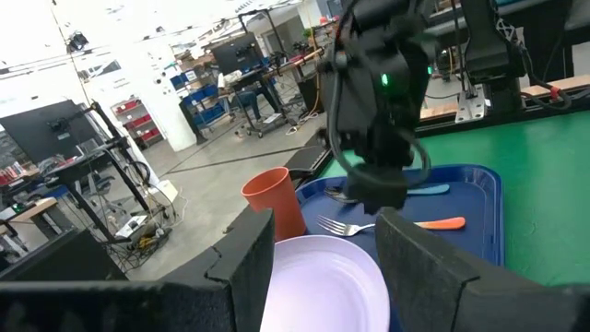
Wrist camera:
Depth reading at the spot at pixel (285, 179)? 18.3 inches or so.
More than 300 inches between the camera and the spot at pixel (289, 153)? No
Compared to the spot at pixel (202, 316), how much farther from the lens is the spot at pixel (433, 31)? Close to 34.4 inches.
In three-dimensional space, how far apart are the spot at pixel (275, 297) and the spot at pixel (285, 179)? Best guess: 6.7 inches.
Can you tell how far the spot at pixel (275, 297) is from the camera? Estimated at 15.8 inches.
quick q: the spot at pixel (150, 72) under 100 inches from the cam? No
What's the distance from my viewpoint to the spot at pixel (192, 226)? It's roughly 111.1 inches from the lens.
